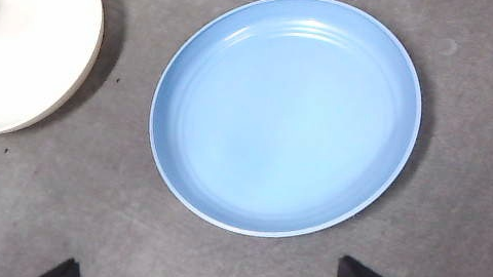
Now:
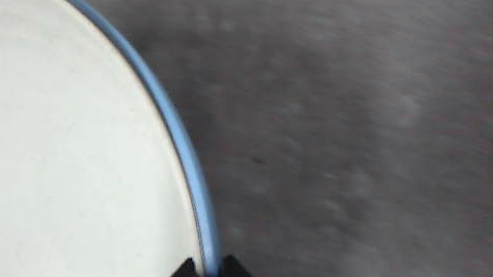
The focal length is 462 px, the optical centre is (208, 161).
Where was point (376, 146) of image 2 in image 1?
[424, 64]
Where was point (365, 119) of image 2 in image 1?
[421, 48]
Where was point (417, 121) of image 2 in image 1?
[455, 55]
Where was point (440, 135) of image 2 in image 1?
[467, 65]
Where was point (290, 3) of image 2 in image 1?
out of view
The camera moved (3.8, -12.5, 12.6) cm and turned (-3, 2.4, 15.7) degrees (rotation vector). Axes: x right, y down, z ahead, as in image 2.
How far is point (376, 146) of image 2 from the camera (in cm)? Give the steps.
Same point in image 1: (424, 64)
Lens distortion: small
Corrected for the turn = (424, 64) rotated by (3, -2.4, -15.7) degrees = (367, -12)
Parallax in y = -12 − 146 = -158 px
Pixels from centre = -12 − 161 = -173 px
Depth = (focal length × move down − pixels from centre × move ahead) ÷ parallax = (462 × (-12.5) − (-173) × 12.6) ÷ (-158) = (-5775 − (-2179.8)) ÷ (-158) = -3595.2 ÷ (-158) = 22.8 cm
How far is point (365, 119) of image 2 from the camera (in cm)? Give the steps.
Same point in image 1: (421, 48)
Lens distortion: small
Corrected for the turn = (421, 48) rotated by (3, -2.4, -15.7) degrees = (360, -27)
Parallax in y = -27 − 119 = -146 px
Pixels from centre = -27 − 161 = -188 px
Depth = (focal length × move down − pixels from centre × move ahead) ÷ parallax = (462 × (-12.5) − (-188) × 12.6) ÷ (-146) = (-5775 − (-2368.8)) ÷ (-146) = -3406.2 ÷ (-146) = 23.3 cm
